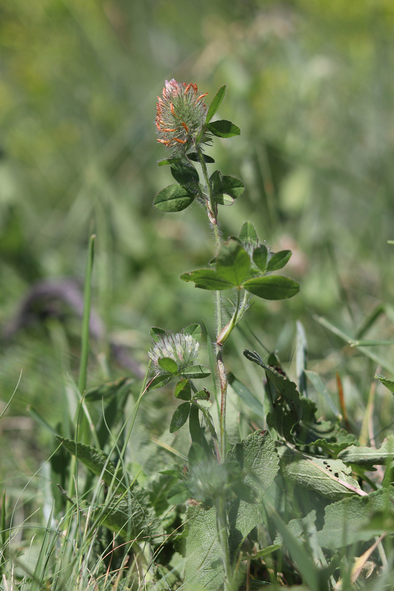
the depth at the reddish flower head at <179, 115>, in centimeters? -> The camera is 17.6 centimeters from the reddish flower head at <179, 115>.
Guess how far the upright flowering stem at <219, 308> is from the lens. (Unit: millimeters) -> Somewhere near 182 millimeters.
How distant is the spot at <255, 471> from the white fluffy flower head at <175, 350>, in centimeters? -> That's roughly 4.3 centimeters.
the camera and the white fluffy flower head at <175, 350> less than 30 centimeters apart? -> yes
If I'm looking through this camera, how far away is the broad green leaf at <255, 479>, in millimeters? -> Around 164 millimeters.
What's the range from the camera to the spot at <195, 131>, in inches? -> Somewhere near 7.1 inches.
